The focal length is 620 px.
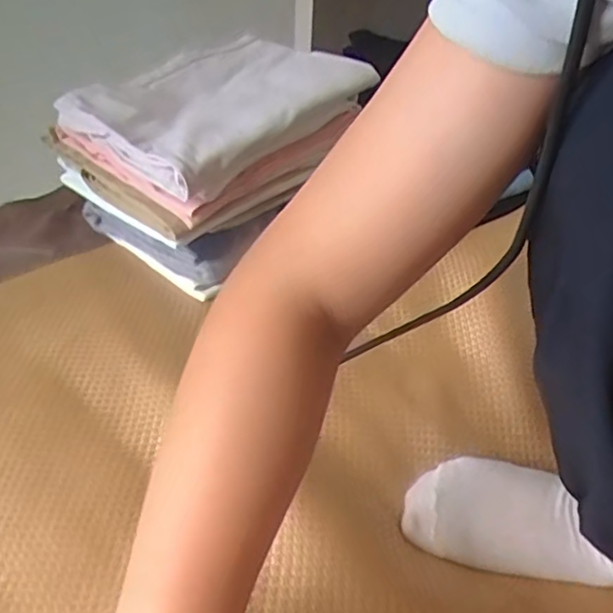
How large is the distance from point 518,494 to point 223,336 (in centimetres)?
29.2

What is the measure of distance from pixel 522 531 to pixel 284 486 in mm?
234

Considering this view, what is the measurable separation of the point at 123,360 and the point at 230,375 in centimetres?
28.9

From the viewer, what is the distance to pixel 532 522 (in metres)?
0.434

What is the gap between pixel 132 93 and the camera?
58.2 cm

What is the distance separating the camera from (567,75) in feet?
0.653

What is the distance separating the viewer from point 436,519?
0.447 metres

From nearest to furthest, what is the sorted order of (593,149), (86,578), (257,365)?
(593,149), (257,365), (86,578)

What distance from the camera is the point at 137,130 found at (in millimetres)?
532

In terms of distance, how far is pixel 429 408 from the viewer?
0.529 m

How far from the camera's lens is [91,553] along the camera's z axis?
39.8 centimetres

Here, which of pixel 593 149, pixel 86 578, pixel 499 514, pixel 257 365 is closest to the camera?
pixel 593 149

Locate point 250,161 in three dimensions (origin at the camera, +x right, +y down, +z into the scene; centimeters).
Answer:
(-4.9, -12.5, 53.6)

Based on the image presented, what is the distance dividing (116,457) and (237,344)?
23.6cm

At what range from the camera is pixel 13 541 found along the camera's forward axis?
0.404m

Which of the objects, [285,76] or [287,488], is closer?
[287,488]

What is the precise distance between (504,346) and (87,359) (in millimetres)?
361

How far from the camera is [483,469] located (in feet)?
1.576

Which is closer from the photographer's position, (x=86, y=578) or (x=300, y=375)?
(x=300, y=375)

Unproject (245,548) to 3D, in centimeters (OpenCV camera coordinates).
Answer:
(-2.6, 10.2, 26.2)

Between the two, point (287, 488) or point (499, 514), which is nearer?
point (287, 488)

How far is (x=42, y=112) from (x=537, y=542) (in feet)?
1.837

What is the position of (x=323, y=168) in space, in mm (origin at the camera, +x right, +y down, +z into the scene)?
(7, -62, 279)
